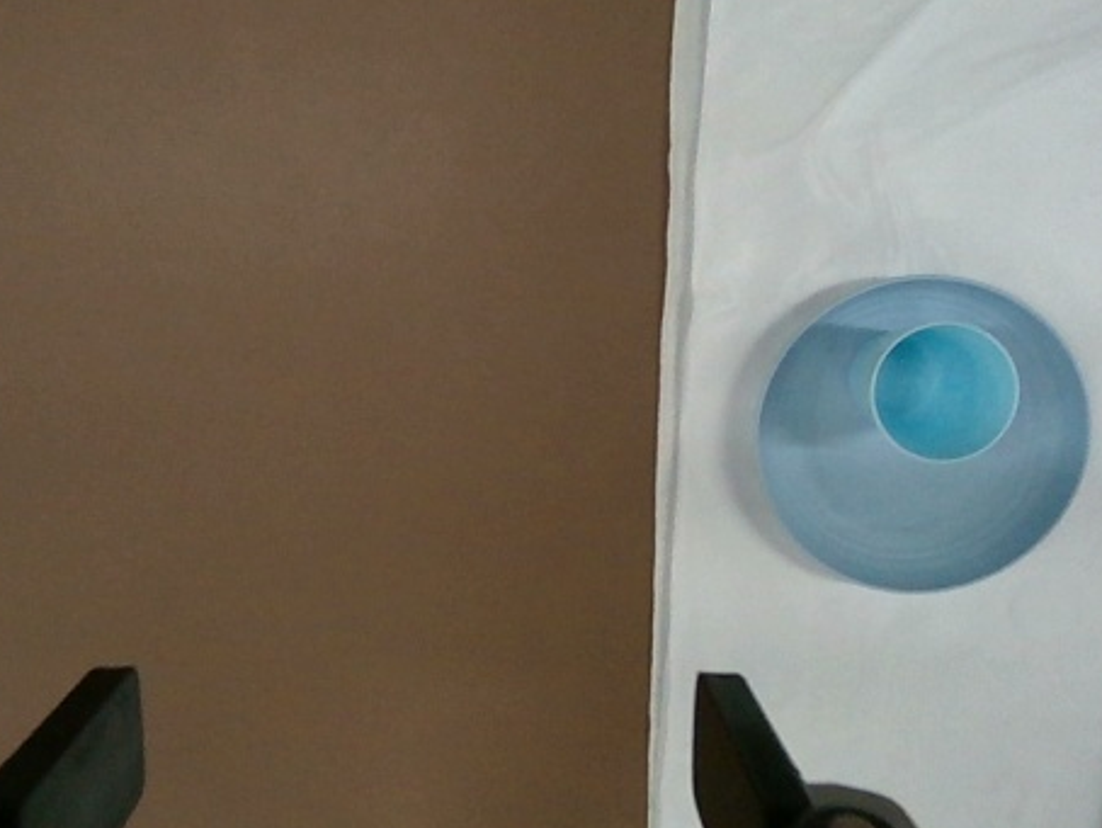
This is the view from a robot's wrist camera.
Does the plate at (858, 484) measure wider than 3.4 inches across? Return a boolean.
true
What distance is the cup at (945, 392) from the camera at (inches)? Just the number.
22.3
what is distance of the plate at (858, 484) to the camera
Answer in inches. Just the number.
23.3
